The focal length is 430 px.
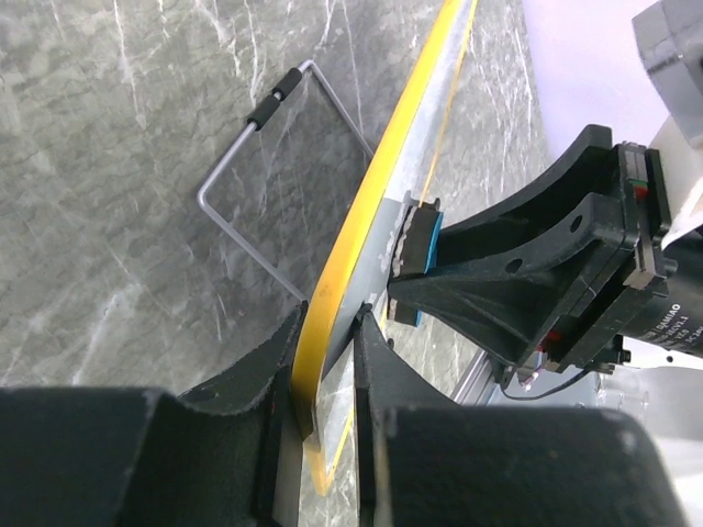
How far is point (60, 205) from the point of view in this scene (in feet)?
0.68

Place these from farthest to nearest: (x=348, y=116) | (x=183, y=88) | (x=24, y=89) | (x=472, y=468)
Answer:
1. (x=348, y=116)
2. (x=183, y=88)
3. (x=24, y=89)
4. (x=472, y=468)

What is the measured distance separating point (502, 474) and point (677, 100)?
0.507 feet

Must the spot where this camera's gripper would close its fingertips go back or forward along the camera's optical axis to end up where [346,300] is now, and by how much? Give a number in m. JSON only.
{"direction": "back", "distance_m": 0.033}

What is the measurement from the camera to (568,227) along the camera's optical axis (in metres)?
0.17

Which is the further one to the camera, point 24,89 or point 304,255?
point 304,255

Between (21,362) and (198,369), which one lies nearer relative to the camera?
(21,362)

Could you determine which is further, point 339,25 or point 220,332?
point 339,25

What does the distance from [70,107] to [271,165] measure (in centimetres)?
12.1

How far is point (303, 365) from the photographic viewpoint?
0.341 ft

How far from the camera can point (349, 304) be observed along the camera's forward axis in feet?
0.40

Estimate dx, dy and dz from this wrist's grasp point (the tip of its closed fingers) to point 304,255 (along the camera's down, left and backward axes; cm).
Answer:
(-2.6, 2.8, -17.2)

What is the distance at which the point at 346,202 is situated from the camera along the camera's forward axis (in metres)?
0.35

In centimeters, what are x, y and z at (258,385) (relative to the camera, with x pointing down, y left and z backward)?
(2.3, 1.7, -8.2)

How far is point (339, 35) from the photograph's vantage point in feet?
1.11

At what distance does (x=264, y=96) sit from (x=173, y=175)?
0.09 m

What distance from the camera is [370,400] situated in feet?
0.24

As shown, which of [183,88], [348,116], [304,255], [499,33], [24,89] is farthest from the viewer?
[499,33]

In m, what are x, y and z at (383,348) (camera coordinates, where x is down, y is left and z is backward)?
(0.020, -0.008, -0.106)

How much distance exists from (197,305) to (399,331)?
21.1 cm

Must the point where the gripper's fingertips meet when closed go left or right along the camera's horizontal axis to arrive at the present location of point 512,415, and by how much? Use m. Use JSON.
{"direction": "right", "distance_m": 0.019}

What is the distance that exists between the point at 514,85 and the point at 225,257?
1.643 feet

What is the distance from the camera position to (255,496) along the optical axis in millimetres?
68

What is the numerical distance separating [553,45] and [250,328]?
625mm

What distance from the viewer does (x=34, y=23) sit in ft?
0.64

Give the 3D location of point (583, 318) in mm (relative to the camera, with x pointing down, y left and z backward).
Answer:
(23, -103, -189)

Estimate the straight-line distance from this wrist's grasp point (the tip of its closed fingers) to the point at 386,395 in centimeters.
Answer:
7.3
